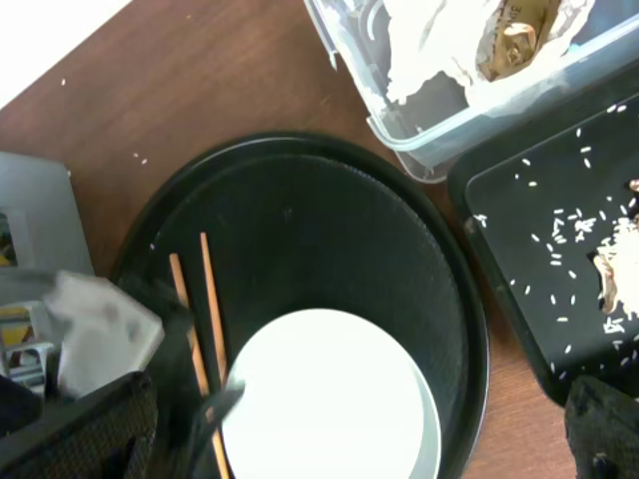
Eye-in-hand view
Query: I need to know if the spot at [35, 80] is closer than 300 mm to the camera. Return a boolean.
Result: False
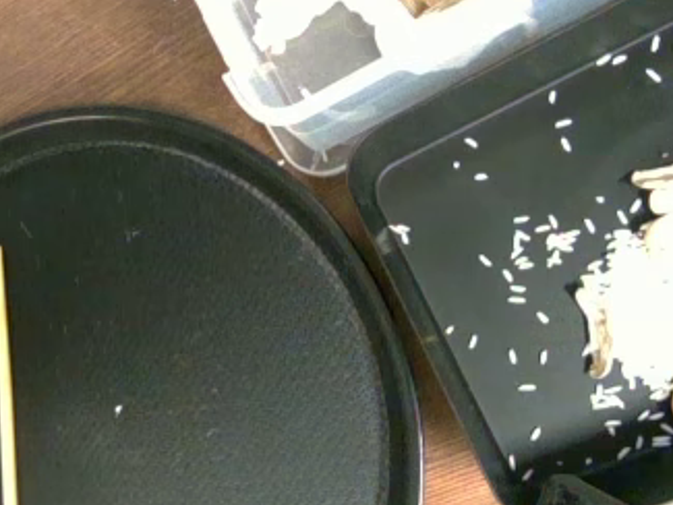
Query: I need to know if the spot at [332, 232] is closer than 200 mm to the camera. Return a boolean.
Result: False
